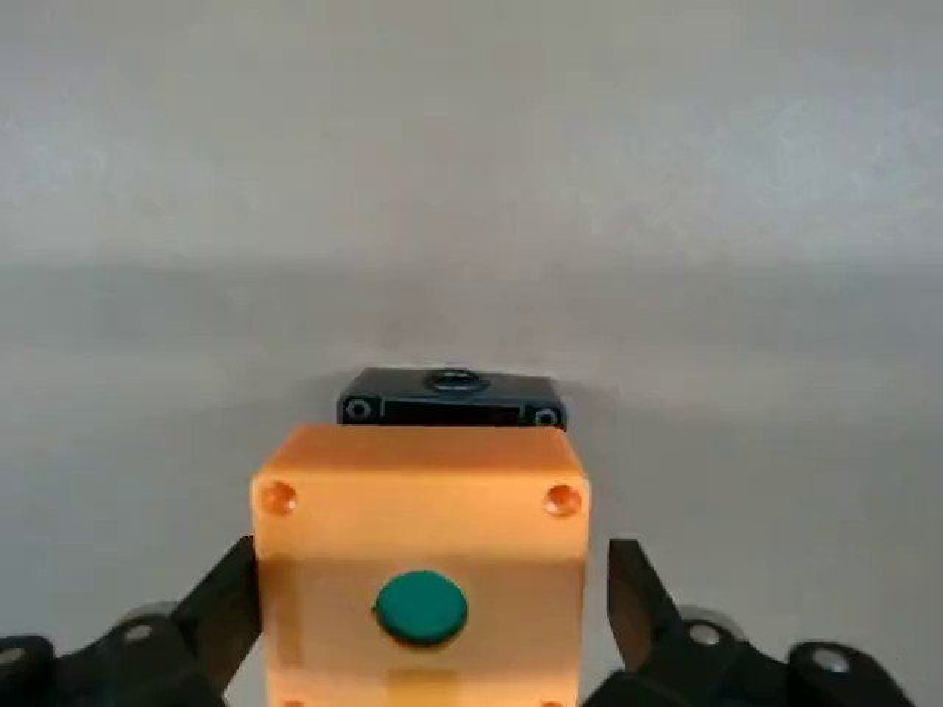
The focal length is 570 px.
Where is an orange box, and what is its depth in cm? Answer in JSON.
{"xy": [358, 507], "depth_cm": 12.5}
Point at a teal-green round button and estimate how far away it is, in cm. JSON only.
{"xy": [420, 607], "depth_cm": 12.9}
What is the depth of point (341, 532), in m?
0.126
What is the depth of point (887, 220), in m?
0.192
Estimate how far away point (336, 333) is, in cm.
20.0
